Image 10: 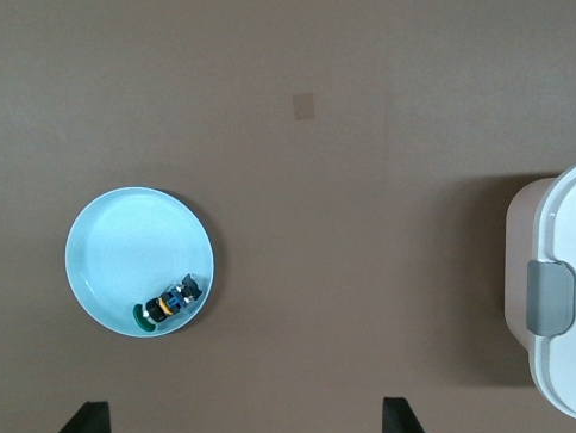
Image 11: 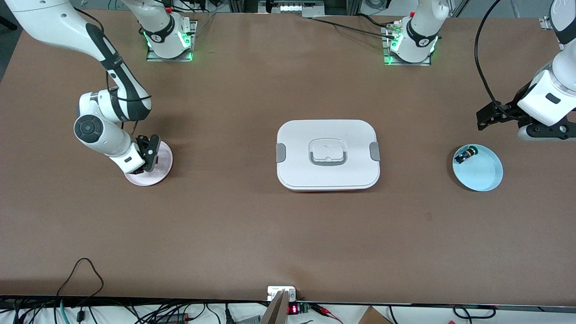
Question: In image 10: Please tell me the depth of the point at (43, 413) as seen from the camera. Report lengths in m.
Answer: The distance between the lens and the point at (43, 413) is 0.596 metres.

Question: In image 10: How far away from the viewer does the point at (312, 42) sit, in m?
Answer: The point at (312, 42) has a depth from the camera of 0.531 metres.

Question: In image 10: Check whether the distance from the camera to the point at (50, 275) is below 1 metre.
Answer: Yes.

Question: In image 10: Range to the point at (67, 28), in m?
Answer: The range from the camera to the point at (67, 28) is 0.547 metres.

